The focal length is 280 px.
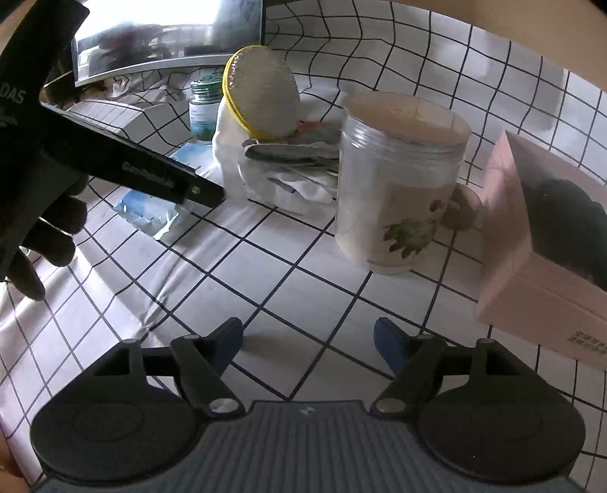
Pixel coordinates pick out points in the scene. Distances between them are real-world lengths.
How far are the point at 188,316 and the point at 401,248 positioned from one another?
0.139 metres

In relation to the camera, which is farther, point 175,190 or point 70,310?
point 70,310

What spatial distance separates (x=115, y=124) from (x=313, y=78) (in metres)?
0.281

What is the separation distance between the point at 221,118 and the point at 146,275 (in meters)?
0.158

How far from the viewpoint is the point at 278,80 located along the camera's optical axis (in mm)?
251

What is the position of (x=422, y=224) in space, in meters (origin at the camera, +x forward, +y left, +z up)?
(0.151, -0.065, 0.019)

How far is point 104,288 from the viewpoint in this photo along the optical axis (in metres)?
0.176

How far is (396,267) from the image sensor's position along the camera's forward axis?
0.181 metres

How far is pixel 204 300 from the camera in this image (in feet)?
0.571

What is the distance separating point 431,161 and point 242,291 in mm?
136

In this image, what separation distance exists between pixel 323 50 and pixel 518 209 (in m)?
0.311

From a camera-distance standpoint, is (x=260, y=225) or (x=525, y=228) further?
(x=260, y=225)

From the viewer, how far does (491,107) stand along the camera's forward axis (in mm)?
251

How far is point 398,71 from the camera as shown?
27.7 centimetres

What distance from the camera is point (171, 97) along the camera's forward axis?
0.401 metres

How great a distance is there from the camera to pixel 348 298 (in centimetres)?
17.7

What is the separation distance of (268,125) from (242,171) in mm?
59

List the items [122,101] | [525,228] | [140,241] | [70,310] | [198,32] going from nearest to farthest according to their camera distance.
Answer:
[525,228], [70,310], [140,241], [198,32], [122,101]

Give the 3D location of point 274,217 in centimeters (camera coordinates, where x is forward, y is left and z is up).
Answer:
(22.4, 2.7, 3.3)

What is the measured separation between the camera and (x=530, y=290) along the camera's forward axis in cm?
12.4

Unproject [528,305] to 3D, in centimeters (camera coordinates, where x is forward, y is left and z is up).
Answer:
(13.0, -13.3, -2.8)

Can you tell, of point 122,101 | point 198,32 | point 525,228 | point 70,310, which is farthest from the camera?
point 122,101

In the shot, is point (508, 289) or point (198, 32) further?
point (198, 32)
